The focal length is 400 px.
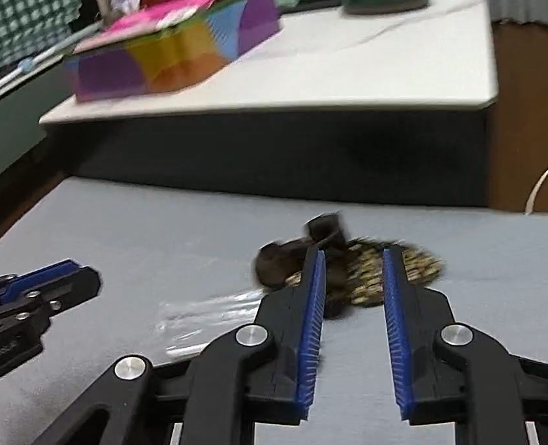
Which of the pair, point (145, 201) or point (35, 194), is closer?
point (145, 201)

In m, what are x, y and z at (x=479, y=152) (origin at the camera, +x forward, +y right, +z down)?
(0.269, 0.153, -0.050)

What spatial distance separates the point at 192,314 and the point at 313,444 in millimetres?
141

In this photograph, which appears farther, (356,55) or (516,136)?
(516,136)

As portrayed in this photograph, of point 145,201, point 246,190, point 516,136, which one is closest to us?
point 246,190

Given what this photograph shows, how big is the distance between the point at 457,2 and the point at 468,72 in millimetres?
326

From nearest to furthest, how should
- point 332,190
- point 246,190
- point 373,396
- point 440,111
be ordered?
point 373,396, point 440,111, point 332,190, point 246,190

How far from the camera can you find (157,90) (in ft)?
1.391

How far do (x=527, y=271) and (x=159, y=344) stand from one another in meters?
0.274

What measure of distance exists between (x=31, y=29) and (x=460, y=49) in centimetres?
164.7

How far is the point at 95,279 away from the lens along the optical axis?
222mm

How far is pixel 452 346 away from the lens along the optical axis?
2.82 inches

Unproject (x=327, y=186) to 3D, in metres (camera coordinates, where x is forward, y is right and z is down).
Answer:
(0.352, 0.047, -0.031)

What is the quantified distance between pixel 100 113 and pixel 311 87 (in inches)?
10.79

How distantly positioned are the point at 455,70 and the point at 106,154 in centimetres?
41.9

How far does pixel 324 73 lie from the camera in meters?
0.353

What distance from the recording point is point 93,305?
1.118 feet

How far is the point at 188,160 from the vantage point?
0.414m

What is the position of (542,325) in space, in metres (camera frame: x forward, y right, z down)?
(0.206, 0.163, 0.072)

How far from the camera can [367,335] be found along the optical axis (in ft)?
0.817

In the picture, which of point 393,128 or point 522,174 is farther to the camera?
point 522,174

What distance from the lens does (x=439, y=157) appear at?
28.6 centimetres

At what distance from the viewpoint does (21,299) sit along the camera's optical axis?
17.4cm
